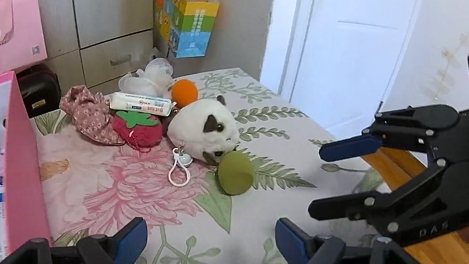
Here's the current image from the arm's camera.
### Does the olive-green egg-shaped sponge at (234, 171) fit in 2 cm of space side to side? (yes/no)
no

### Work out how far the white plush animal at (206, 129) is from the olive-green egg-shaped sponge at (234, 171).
5.4 cm

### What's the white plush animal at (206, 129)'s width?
7.0 cm

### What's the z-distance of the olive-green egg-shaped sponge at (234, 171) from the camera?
28.9 cm

